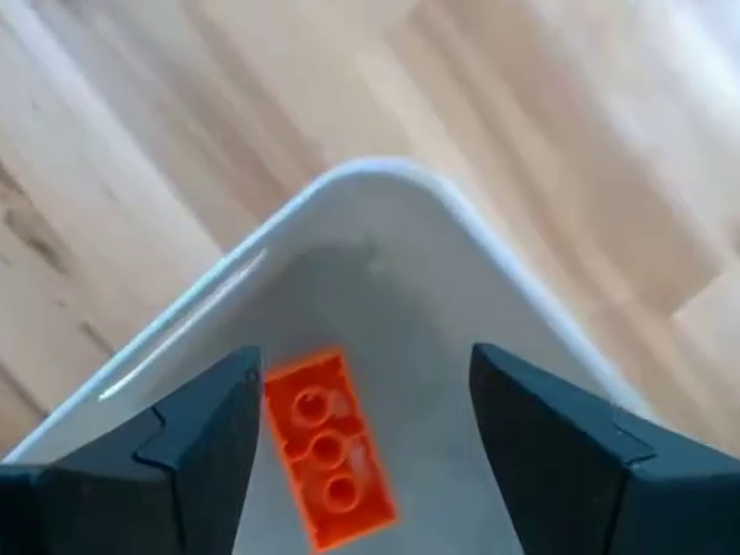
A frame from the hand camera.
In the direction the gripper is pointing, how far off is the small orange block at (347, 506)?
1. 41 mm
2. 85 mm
1.
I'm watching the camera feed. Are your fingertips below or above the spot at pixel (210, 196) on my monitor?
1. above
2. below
2.
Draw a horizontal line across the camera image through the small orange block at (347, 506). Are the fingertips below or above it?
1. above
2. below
1.
